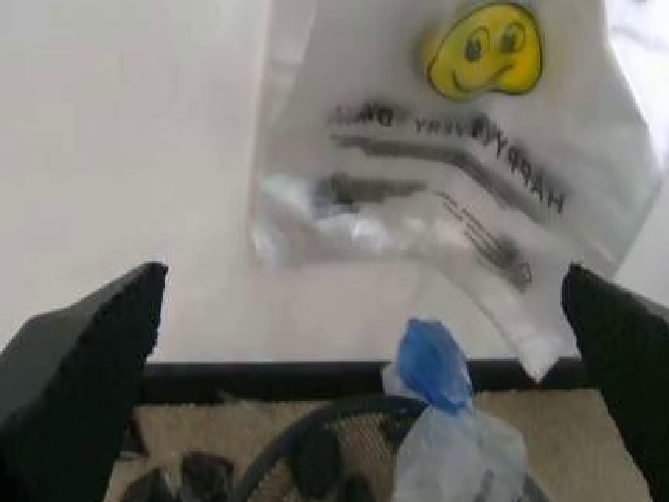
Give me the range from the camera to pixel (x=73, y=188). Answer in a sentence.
The z-distance from the camera to pixel (x=73, y=188) is 38.6cm.
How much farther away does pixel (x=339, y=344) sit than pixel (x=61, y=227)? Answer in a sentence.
From the camera, pixel (x=339, y=344) is more distant than pixel (x=61, y=227) by 16.9cm.
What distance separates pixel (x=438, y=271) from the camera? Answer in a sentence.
The distance between the lens and pixel (x=438, y=271) is 50.4cm.
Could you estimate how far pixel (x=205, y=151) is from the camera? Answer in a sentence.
From the viewpoint of this photo, pixel (x=205, y=151) is 39.6cm away.
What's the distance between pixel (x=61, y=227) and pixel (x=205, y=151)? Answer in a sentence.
The straight-line distance between pixel (x=61, y=227) and pixel (x=205, y=151) is 12.8cm.
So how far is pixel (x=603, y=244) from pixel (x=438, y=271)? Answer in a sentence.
In the real scene, pixel (x=603, y=244) and pixel (x=438, y=271) are separated by 15.5cm, point to point.
